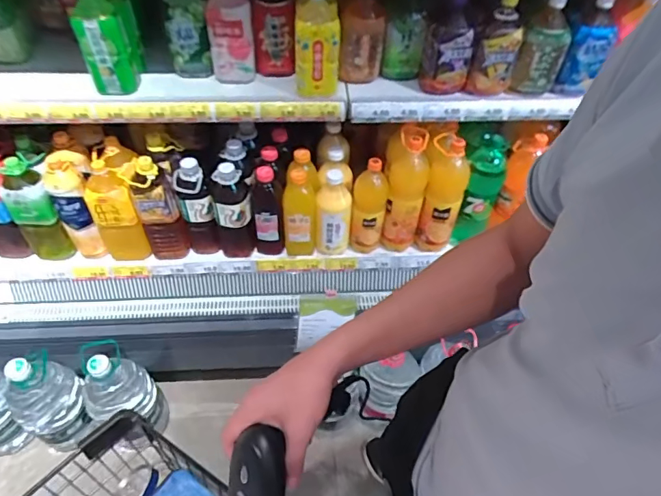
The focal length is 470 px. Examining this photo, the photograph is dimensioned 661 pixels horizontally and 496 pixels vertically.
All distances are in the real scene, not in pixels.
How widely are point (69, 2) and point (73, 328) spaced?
81.2cm

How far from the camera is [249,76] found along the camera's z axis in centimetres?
118.3

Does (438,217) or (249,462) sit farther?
(438,217)

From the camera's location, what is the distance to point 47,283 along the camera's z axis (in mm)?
1313

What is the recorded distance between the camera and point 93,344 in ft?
4.12

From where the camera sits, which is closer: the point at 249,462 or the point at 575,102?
the point at 249,462

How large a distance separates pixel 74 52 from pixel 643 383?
53.49 inches

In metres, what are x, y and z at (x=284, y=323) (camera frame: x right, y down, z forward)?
(-0.125, 0.206, 1.275)

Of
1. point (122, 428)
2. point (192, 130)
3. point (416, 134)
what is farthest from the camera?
point (192, 130)

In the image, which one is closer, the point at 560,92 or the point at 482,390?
the point at 482,390

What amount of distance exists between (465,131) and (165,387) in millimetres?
1198

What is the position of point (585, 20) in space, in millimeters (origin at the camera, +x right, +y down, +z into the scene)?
(547, -489, 1048)

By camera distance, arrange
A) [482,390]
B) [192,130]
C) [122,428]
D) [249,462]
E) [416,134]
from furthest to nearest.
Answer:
[192,130]
[416,134]
[122,428]
[249,462]
[482,390]

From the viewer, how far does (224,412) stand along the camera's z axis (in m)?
1.52

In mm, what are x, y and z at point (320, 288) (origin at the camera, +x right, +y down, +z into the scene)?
(-31, 120, 1385)

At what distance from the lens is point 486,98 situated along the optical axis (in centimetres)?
112.6

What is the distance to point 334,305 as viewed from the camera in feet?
4.08

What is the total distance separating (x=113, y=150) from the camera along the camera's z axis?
1.22m

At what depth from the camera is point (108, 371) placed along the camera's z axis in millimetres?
1187

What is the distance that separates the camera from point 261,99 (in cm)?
111.9

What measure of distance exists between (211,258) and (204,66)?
1.673 ft

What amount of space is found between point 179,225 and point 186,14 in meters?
0.51

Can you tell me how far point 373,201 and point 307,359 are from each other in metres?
0.84
